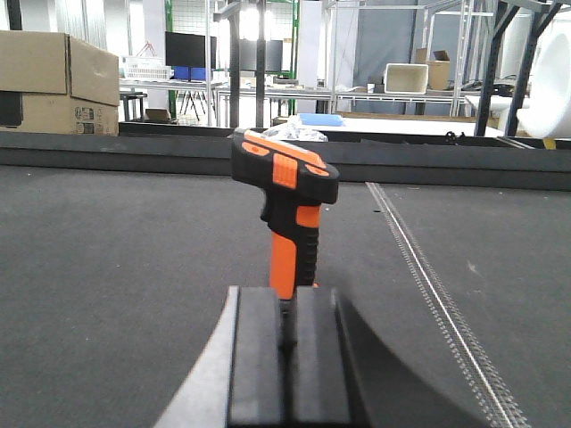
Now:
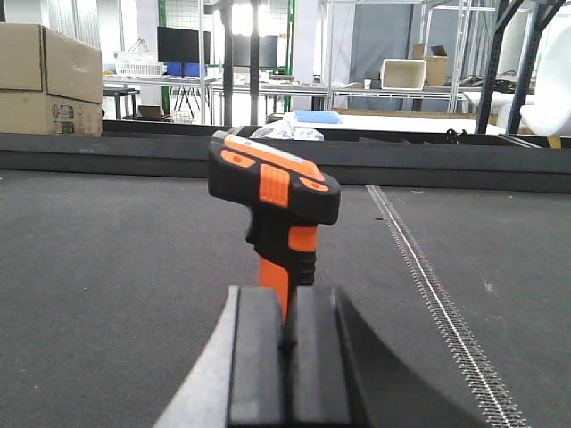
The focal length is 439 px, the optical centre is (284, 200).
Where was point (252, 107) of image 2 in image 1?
[258, 110]
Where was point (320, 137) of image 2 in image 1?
[324, 139]
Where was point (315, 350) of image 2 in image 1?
on the gripper
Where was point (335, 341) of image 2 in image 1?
on the gripper
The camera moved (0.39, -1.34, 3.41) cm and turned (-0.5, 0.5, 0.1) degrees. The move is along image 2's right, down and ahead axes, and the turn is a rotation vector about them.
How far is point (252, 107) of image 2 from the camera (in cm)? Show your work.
In image 1: (258, 110)
Lens distortion: small
Corrected for the turn = (258, 110) rotated by (0.5, -0.5, -0.1) degrees = (254, 106)
Disparity in x = 254 - 252 = 2 px, too small to triangulate
Depth by eye ~ 198.3 cm
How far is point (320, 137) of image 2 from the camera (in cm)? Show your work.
In image 1: (324, 139)
Lens distortion: small
Corrected for the turn = (324, 139) rotated by (0.5, -0.5, -0.1) degrees = (320, 135)
Disparity in y = 135 - 137 = -2 px, too small to triangulate
Depth by eye ~ 165.6 cm
